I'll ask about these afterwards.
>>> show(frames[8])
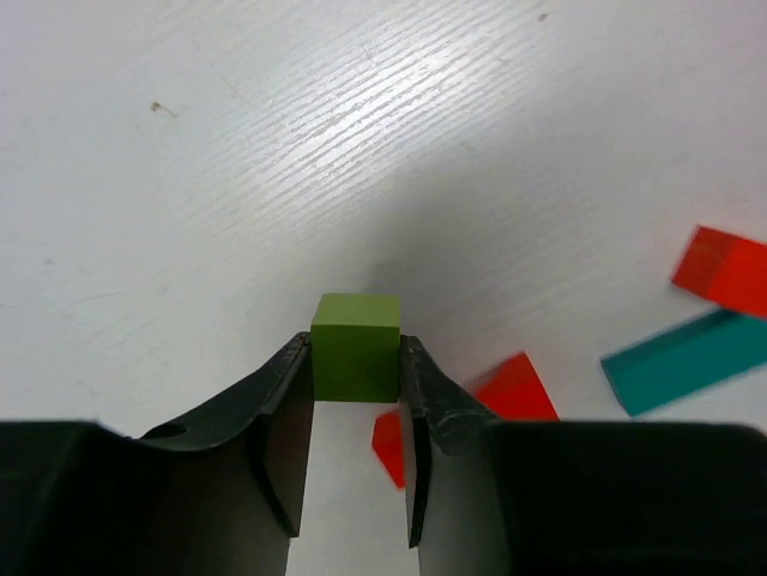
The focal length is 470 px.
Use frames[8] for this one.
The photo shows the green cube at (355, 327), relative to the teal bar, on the left.
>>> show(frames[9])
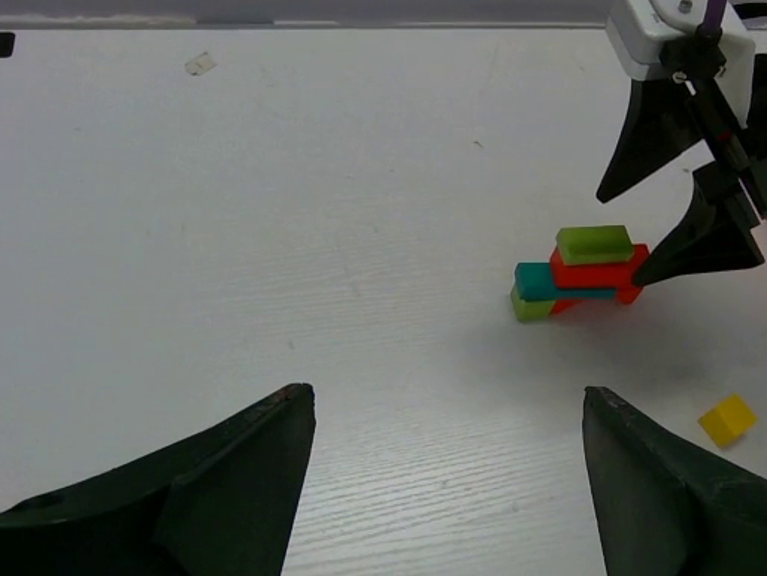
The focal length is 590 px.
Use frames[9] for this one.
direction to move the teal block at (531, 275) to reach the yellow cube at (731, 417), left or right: right
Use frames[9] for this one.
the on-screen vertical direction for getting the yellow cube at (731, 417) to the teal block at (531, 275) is up
